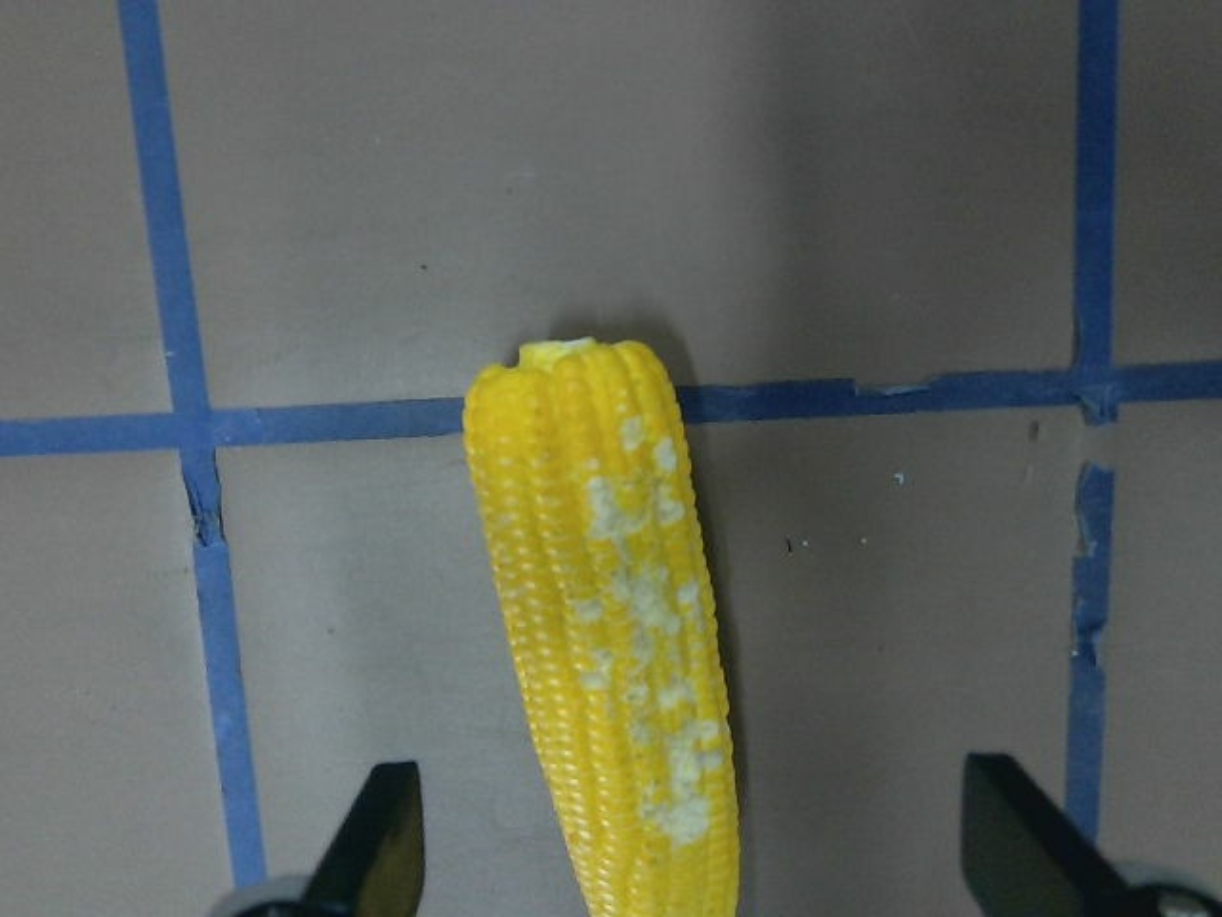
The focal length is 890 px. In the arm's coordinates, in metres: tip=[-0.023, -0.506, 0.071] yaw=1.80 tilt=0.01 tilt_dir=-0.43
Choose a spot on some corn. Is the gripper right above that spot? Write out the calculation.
Corn: at (579, 463)
Going straight down, the gripper lands at: (673, 693)
Offset right in the image ≈ -0.020 m
Offset up in the image ≈ 0.053 m
Image right, in the arm's axes = (cos(yaw), sin(yaw)) = (cos(1.80), sin(1.80)) = (-0.227, 0.974)
Image up, in the arm's axes = (-sin(yaw), cos(yaw)) = (-0.974, -0.227)
Move = offset right × image right + offset up × image up = -0.020 × (-0.227, 0.974) + 0.053 × (-0.974, -0.227) = (-0.047, -0.032) m
Goal = tip + move = (-0.023, -0.506) + (-0.047, -0.032) = (-0.070, -0.538) m
Distance to move = √((-0.047)² + (-0.032)²) = 0.057 m
Lined up (within 0.02 m)? 0.057 ≥ 0.02, so no
